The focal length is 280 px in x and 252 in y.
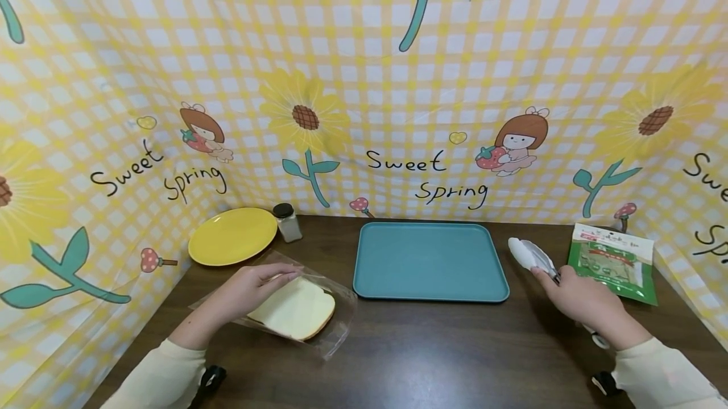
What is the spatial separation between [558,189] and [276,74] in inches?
24.70

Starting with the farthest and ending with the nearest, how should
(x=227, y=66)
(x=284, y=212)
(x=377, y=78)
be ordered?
(x=284, y=212)
(x=227, y=66)
(x=377, y=78)

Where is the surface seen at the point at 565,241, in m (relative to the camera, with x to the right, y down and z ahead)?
(0.439, 0.095, 0.643)

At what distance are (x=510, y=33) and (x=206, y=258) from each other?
72.1 cm

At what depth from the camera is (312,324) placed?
0.477 meters

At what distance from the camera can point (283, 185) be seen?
2.173 ft

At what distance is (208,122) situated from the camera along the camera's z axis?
541 millimetres

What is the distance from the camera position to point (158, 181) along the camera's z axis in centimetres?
57.9

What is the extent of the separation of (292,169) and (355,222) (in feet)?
0.716

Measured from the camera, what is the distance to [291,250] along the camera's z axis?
2.165 feet

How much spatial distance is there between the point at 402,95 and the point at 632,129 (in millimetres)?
418

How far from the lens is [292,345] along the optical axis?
48.1cm

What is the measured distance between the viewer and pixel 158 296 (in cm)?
54.3

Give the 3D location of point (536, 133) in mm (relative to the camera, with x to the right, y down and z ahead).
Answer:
(296, -146, 511)

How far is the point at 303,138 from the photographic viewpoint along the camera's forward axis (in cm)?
58.4

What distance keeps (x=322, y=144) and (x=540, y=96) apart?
0.408 m

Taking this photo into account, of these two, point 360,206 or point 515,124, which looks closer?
point 515,124

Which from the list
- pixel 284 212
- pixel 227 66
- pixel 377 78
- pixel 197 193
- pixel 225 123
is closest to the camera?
pixel 377 78

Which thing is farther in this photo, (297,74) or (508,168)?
(508,168)

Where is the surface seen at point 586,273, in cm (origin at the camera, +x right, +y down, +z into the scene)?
(42.7, 15.4, 56.3)

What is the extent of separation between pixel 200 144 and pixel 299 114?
0.253m

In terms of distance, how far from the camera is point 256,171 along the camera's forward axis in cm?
62.4

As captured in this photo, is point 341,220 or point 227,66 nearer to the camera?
point 227,66
